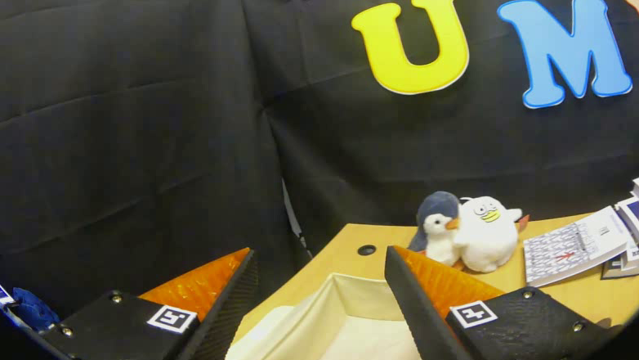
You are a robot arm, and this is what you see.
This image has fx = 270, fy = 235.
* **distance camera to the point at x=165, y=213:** 76.5 centimetres.
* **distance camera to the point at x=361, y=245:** 80.0 centimetres.
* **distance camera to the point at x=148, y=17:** 63.1 centimetres.
